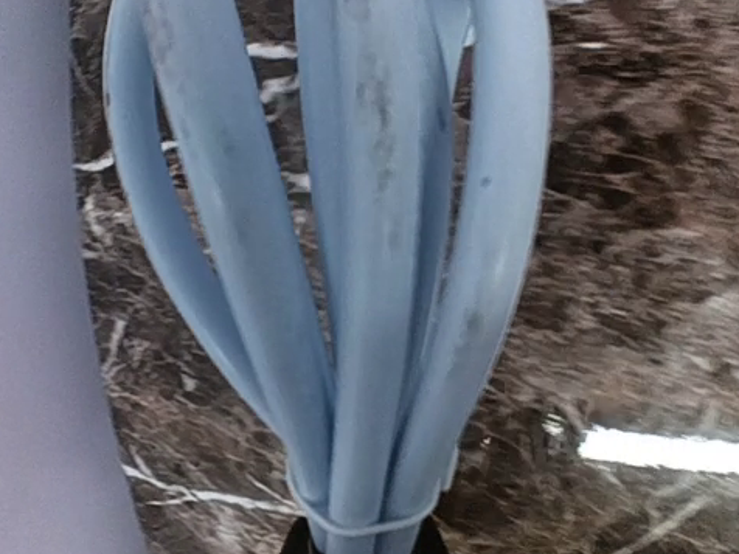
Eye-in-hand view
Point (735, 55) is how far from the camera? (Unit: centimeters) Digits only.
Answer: 10.4
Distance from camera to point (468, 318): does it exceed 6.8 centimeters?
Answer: no
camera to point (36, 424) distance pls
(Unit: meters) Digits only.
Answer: 0.245
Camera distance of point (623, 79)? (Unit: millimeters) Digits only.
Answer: 119
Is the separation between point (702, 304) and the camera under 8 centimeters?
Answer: no
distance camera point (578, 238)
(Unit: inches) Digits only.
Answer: 5.3
